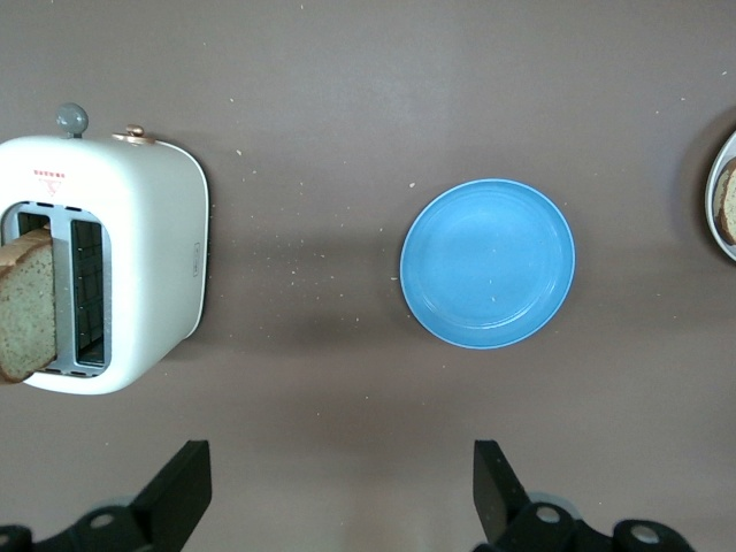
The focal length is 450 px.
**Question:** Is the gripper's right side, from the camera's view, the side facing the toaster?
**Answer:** no

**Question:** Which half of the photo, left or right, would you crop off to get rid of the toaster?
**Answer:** left

